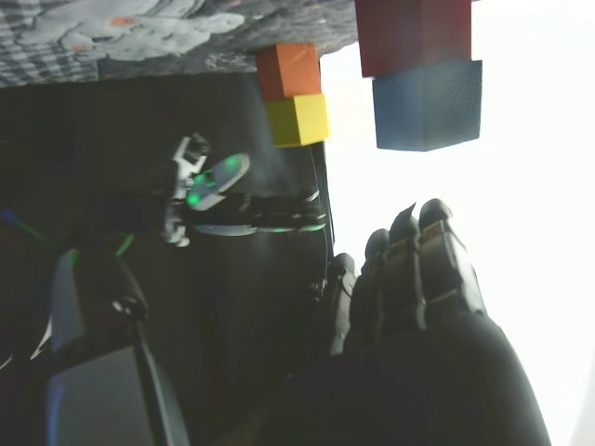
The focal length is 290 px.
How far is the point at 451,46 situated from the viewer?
194mm

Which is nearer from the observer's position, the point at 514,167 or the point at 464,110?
the point at 464,110

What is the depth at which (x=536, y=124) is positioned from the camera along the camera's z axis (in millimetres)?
328

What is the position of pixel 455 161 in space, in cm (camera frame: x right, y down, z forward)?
(19.0, -8.9, 39.8)

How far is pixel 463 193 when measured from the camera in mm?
405

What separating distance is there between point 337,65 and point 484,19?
0.682ft

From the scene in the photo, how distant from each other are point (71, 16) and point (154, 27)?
0.191 ft

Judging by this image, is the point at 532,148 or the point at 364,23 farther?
the point at 532,148

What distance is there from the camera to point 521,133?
34.0 centimetres

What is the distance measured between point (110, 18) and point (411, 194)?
401mm

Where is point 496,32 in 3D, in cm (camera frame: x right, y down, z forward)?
(20.2, -21.7, 31.5)

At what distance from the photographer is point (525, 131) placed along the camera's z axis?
1.106ft

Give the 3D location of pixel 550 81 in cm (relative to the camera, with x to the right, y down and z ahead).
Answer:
(25.5, -15.8, 30.5)

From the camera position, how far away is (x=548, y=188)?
1.116 ft

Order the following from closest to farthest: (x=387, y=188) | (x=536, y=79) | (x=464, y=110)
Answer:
(x=464, y=110) < (x=536, y=79) < (x=387, y=188)

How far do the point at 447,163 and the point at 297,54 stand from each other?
24.6 centimetres

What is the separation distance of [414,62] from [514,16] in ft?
0.695

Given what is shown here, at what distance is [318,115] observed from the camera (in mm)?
381

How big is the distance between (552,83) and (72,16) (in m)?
0.441

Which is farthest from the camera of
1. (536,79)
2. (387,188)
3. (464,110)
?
(387,188)

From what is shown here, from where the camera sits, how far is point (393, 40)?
0.658ft

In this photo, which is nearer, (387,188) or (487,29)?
(487,29)

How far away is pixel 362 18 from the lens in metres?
0.215
